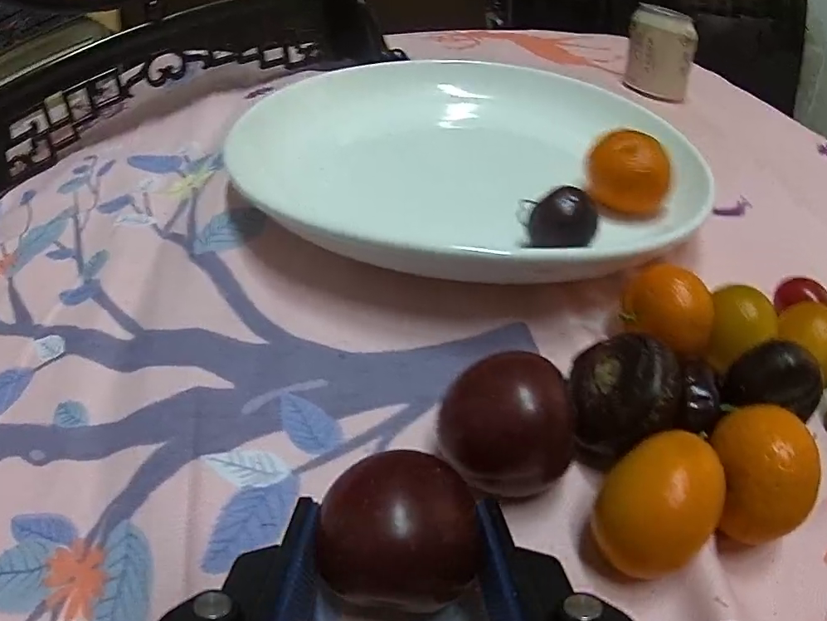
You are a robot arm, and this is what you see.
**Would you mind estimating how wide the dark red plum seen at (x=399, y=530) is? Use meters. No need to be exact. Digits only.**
0.04

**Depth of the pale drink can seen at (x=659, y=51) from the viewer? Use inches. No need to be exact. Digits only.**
14

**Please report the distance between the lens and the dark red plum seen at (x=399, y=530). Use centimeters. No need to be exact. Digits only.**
10

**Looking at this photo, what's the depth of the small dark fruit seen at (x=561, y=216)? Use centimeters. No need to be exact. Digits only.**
18

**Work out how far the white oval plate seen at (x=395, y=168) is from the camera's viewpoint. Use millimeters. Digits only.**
264

